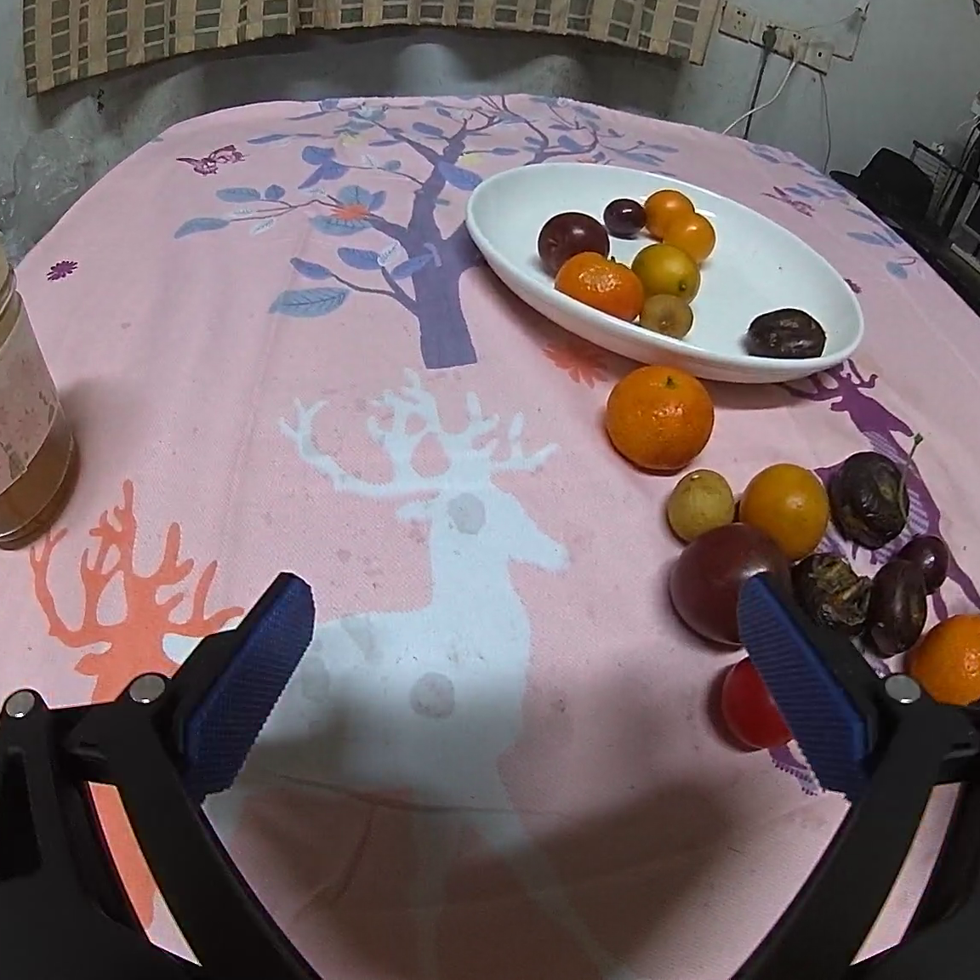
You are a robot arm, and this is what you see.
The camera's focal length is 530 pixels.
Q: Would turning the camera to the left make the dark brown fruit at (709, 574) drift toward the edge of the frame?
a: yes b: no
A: a
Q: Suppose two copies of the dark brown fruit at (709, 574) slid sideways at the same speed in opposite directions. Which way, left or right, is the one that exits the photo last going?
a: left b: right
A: a
